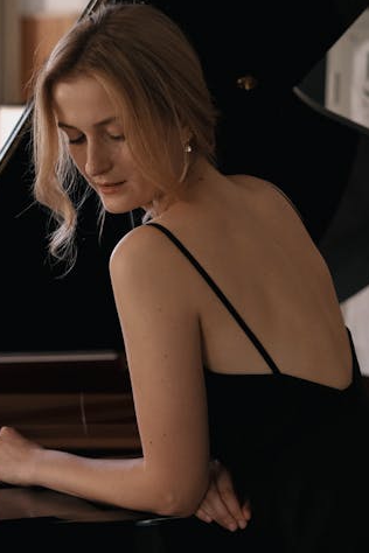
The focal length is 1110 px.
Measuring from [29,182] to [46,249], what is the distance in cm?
30

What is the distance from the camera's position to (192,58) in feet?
4.66

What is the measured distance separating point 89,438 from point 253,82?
2.70 ft

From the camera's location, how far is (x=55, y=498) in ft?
5.25

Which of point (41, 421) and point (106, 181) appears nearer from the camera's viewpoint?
point (106, 181)

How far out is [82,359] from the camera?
314cm

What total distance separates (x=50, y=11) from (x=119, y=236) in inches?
161

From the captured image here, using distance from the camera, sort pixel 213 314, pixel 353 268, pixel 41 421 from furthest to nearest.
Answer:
pixel 353 268 → pixel 41 421 → pixel 213 314

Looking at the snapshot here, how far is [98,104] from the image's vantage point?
1.40m

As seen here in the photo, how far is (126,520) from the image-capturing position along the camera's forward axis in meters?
1.51

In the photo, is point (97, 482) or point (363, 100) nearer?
point (97, 482)

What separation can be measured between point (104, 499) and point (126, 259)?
0.38 m

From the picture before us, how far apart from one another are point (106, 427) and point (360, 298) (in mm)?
3699

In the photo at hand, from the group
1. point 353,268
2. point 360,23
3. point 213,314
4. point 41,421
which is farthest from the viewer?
point 360,23

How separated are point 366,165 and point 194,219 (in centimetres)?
163

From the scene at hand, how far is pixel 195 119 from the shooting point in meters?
1.42

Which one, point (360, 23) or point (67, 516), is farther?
point (360, 23)

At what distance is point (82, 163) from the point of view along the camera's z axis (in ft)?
4.91

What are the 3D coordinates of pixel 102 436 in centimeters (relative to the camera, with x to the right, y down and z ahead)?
(-17, 33, 226)

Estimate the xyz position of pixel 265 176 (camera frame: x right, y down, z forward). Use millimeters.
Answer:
(198, -243, 2711)

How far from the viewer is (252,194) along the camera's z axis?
5.02 feet

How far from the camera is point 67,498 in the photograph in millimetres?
1601

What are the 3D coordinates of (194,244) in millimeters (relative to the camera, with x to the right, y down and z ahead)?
(12, -39, 1364)
